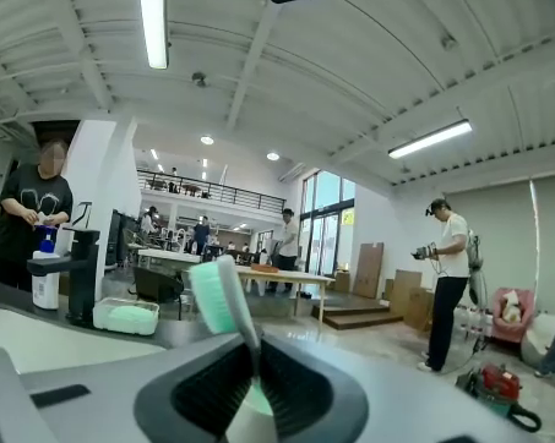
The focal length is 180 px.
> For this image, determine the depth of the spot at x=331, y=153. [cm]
approx. 286.5 centimetres
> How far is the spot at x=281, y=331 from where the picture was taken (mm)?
approx. 1845 millimetres
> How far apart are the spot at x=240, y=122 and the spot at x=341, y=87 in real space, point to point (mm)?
approx. 1316 millimetres
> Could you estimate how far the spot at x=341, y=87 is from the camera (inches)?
approx. 65.4 inches
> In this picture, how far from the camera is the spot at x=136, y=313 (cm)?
approx. 26.0 centimetres
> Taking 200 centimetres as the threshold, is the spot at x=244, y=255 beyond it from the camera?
yes
